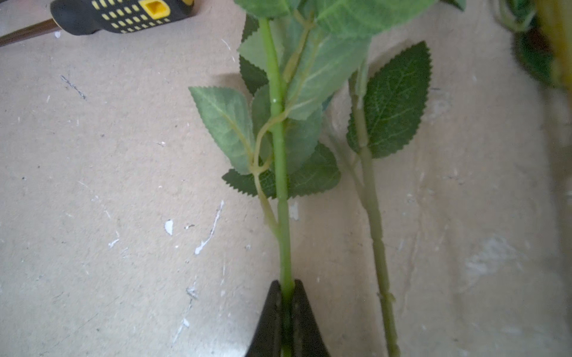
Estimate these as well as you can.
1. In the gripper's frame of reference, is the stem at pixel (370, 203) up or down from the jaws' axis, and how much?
up by 33 mm
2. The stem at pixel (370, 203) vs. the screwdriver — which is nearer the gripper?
stem
